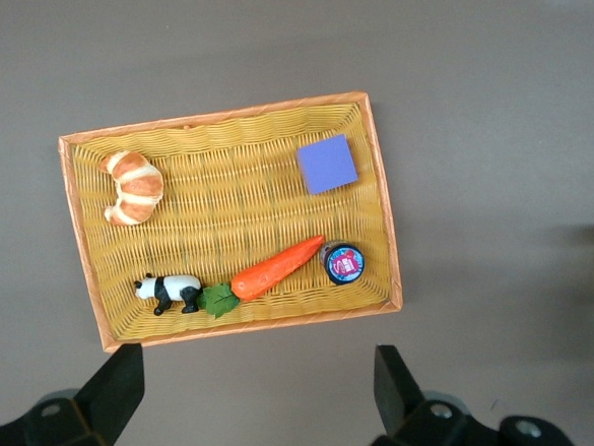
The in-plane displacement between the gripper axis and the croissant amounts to 18 cm to the left and 8 cm up.
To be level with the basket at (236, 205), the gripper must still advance 40 cm.
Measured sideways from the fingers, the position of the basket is 6 cm to the left.
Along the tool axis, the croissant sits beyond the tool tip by 35 cm.
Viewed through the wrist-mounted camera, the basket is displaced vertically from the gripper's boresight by 5 cm up.
